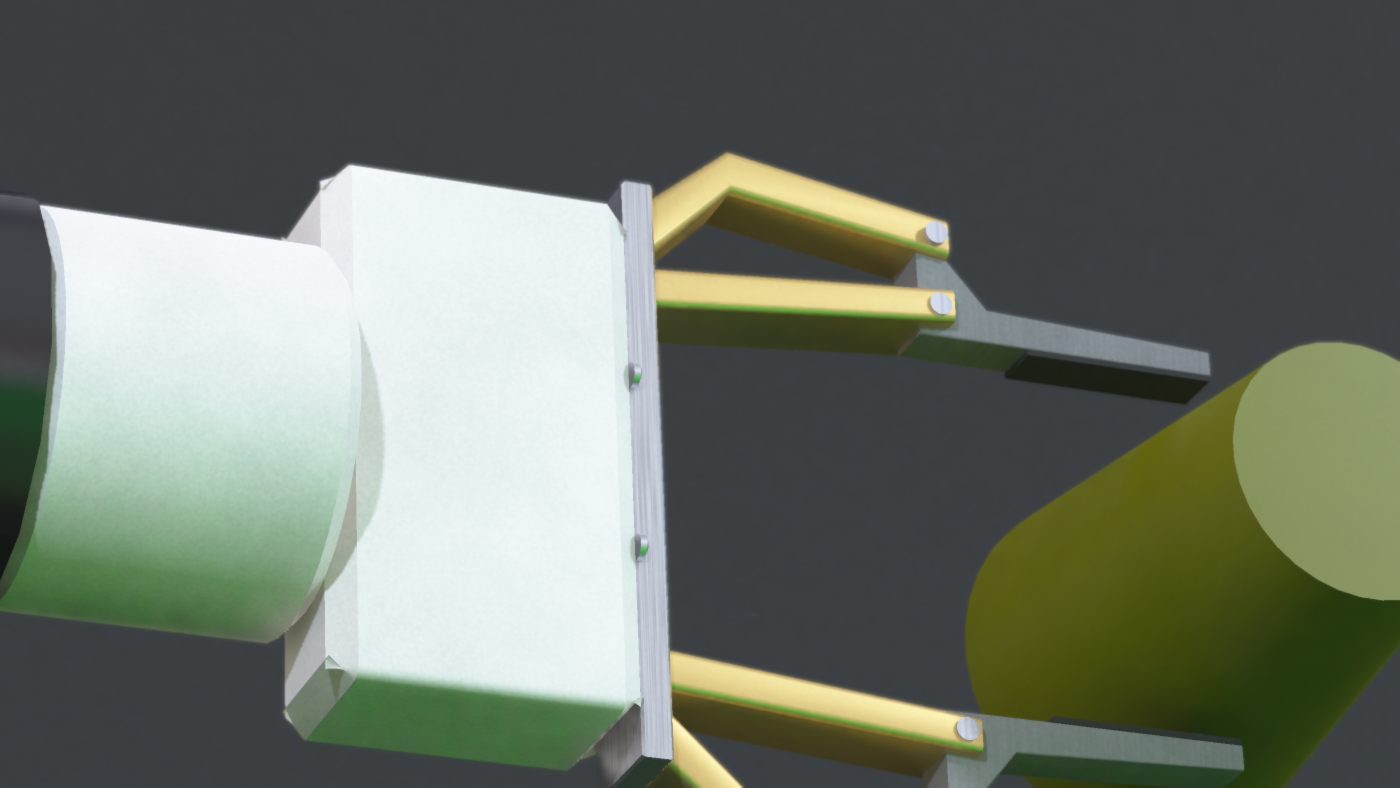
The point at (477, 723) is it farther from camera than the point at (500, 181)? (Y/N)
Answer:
N.
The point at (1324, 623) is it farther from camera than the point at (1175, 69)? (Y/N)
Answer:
N.
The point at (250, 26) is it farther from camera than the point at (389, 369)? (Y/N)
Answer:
Y.
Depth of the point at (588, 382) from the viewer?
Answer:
1041 millimetres.
